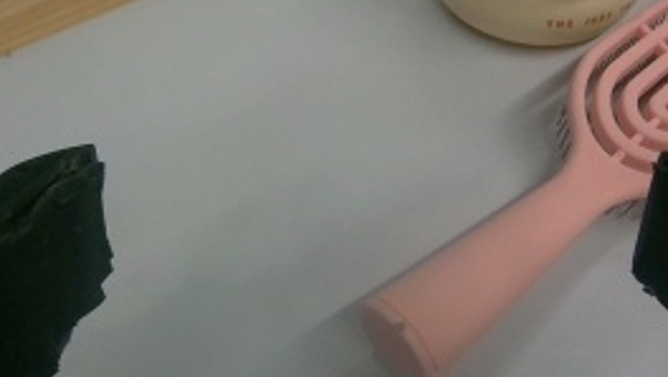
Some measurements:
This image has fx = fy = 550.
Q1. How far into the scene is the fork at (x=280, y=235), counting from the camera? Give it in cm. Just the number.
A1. not in this picture

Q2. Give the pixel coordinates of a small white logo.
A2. small white logo not found

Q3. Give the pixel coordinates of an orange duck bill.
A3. not in view

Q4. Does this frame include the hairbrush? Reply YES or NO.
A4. YES

